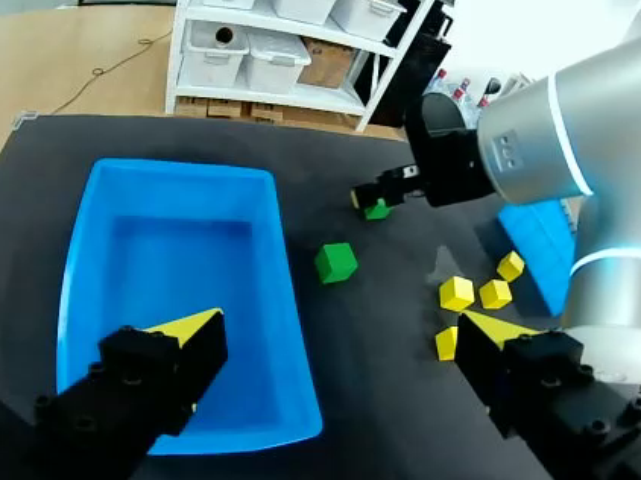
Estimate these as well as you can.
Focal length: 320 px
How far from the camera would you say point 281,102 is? 60.9 inches
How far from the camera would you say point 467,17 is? 64.4 inches
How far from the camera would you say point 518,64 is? 78.9 inches
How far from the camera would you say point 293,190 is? 15.4 inches
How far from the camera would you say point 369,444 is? 9.7 inches
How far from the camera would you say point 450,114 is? 11.5 inches
